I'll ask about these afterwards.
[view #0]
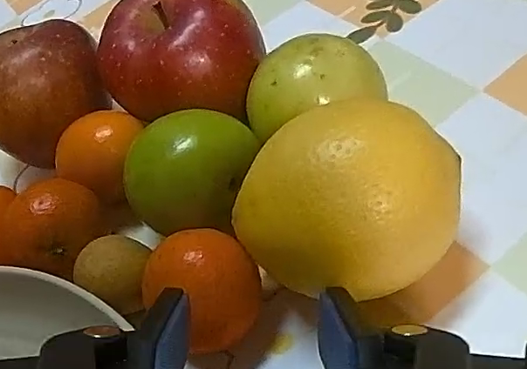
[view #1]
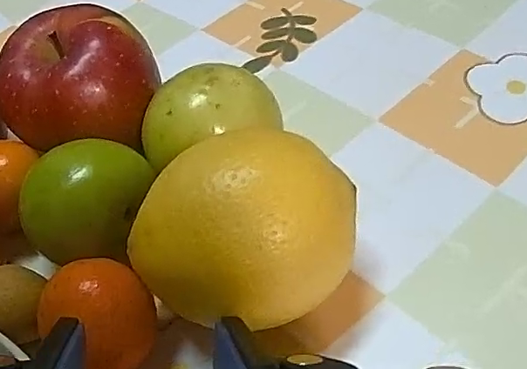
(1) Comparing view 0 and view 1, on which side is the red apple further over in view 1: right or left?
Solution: Left.
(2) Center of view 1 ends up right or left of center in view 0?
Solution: Right.
